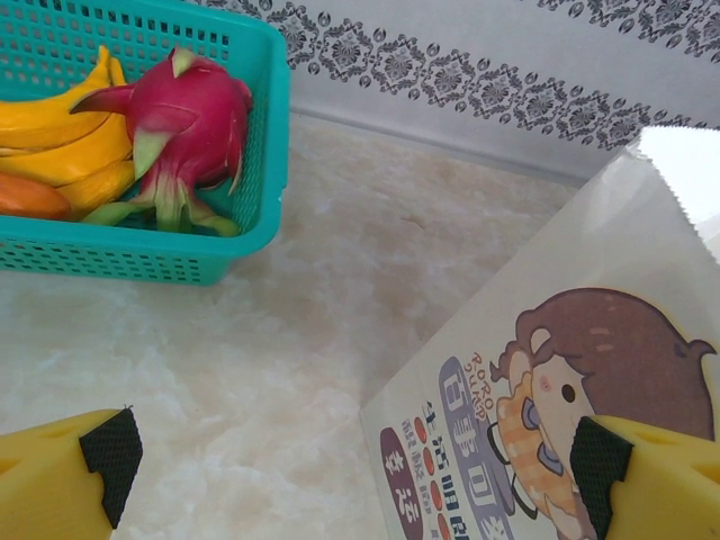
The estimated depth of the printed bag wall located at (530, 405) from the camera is 0.16 metres.
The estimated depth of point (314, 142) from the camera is 0.49 metres.
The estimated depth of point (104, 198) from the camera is 0.35 metres.
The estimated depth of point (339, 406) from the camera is 0.34 metres.
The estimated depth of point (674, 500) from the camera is 0.07 metres.
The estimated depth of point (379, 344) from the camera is 0.38 metres.
